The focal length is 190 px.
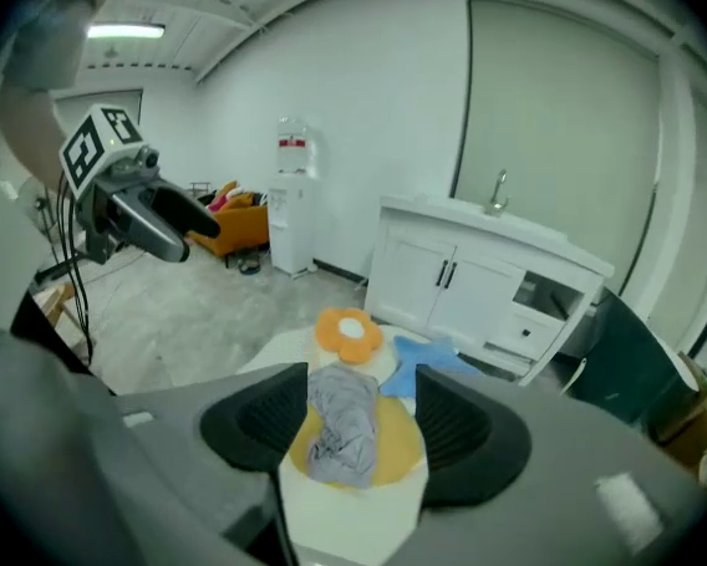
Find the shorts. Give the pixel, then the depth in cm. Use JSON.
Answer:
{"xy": [342, 423], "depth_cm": 42.6}

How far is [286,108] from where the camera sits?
1226 millimetres

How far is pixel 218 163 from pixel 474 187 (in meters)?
3.06

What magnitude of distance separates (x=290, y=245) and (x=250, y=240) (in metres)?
0.52

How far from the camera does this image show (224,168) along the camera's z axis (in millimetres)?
2007

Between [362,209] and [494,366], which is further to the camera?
[362,209]

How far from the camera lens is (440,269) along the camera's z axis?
721 mm

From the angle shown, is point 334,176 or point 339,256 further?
point 339,256

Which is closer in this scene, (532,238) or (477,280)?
(532,238)

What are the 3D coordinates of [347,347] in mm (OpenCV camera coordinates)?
(-21, 240, 681)

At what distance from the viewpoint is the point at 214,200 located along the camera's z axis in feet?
5.39

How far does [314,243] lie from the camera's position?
1.66 m

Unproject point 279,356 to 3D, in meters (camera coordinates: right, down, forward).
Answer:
(-0.269, 0.267, 0.641)

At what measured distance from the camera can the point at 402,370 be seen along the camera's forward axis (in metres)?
0.58

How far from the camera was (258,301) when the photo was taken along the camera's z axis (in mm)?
1259

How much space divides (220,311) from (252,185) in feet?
4.90

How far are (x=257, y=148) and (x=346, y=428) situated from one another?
2327mm

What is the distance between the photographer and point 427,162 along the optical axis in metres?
0.95
